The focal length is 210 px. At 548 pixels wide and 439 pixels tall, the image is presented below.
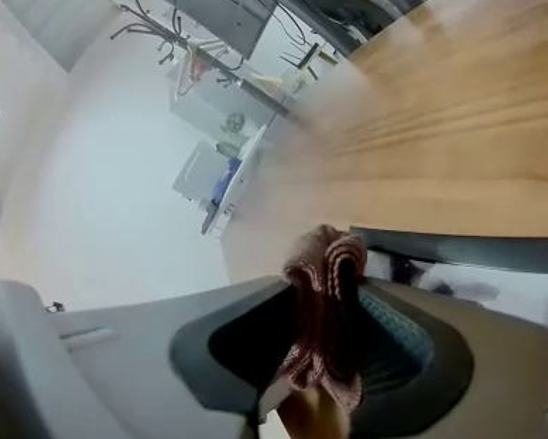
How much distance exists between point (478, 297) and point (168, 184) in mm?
2194

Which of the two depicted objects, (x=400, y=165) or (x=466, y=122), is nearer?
(x=466, y=122)

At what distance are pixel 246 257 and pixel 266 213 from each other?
0.290ft

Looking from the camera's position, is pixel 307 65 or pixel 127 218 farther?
pixel 127 218

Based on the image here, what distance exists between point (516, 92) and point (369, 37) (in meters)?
1.40

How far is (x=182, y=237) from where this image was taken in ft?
6.76

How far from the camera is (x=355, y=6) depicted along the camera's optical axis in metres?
0.78

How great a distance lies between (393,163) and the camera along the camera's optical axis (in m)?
0.16

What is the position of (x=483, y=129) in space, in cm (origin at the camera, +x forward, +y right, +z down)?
(8.6, 13.3, -5.3)

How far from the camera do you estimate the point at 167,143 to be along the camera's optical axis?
1.88m

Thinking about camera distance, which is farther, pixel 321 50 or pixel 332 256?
pixel 321 50

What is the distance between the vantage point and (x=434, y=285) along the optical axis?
0.10 meters

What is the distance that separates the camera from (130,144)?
1803mm

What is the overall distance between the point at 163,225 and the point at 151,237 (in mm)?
166

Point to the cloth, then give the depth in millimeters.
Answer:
(318, 308), 99 millimeters

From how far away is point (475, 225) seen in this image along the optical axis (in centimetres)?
8.3

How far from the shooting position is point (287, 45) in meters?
1.76

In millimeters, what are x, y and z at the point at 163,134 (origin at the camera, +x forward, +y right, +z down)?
(1856, -1067, -740)
